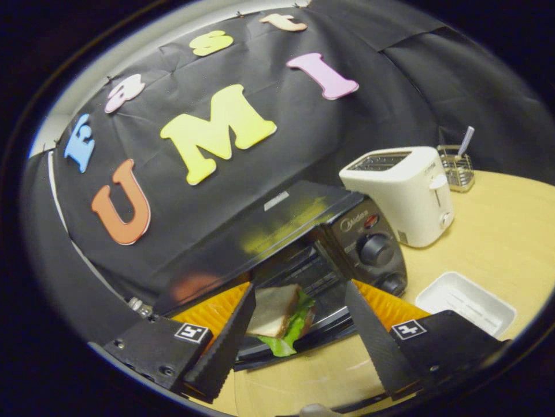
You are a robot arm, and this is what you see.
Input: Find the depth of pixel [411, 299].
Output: The camera is 19.2 cm from pixel [411, 299].
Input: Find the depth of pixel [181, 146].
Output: The camera is 55.3 cm from pixel [181, 146].
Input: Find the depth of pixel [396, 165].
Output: The camera is 24.9 cm from pixel [396, 165].
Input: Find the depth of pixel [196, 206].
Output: The camera is 57.3 cm from pixel [196, 206].
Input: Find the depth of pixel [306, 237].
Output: The camera is 15.2 cm from pixel [306, 237].
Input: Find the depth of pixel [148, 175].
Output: The camera is 54.6 cm from pixel [148, 175].
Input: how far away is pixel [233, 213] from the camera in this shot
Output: Approximately 57.9 cm.
